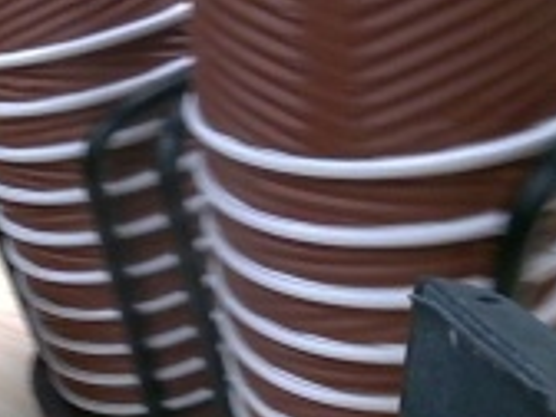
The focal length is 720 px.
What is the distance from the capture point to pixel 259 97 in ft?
0.461

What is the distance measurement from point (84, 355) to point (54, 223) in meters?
0.052

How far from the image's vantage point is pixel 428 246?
0.468 ft

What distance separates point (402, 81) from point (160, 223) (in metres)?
0.107

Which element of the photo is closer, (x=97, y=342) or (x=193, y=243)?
(x=193, y=243)

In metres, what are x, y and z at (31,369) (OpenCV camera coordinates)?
(-0.099, 0.065, 0.276)

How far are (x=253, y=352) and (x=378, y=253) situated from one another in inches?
1.91

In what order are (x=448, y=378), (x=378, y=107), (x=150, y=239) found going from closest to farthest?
(x=448, y=378), (x=378, y=107), (x=150, y=239)

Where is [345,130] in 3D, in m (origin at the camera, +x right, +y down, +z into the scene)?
(0.011, -0.013, 0.133)

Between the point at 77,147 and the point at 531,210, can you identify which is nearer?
the point at 531,210

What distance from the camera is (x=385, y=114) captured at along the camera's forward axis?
130mm

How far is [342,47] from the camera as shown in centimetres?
12.8

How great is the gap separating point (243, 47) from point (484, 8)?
0.042 meters

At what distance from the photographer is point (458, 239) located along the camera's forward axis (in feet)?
0.460

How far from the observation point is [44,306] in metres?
0.232

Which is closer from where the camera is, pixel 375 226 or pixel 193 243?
pixel 375 226

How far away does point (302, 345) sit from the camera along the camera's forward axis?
0.521ft

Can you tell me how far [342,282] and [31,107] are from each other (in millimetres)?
101

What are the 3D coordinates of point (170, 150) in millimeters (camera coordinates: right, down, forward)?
(-27, -14, 176)

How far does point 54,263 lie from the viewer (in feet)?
0.722

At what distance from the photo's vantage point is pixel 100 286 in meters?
0.221

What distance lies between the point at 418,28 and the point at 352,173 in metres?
0.026

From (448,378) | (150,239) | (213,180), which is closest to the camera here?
(448,378)
